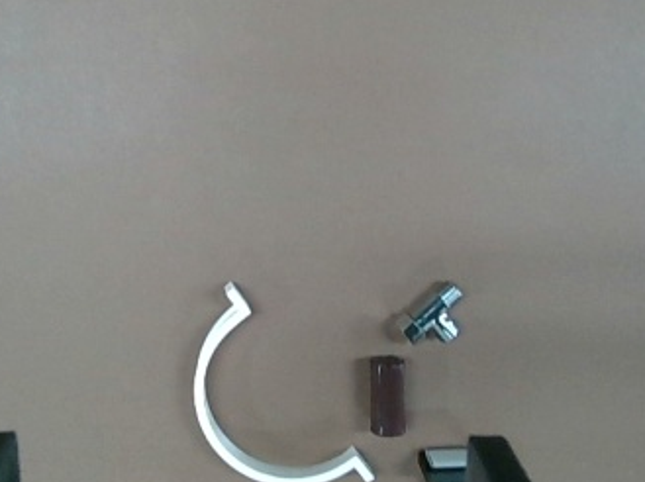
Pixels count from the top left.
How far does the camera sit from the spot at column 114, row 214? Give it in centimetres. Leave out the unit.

61.5

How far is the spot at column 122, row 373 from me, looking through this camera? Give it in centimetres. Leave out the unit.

63.1

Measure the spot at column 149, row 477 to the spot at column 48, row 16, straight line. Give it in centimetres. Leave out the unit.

38.9

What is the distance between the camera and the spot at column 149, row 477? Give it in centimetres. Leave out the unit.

64.3

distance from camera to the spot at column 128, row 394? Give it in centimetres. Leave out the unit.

63.3

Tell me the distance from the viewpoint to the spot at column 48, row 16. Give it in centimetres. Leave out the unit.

59.1

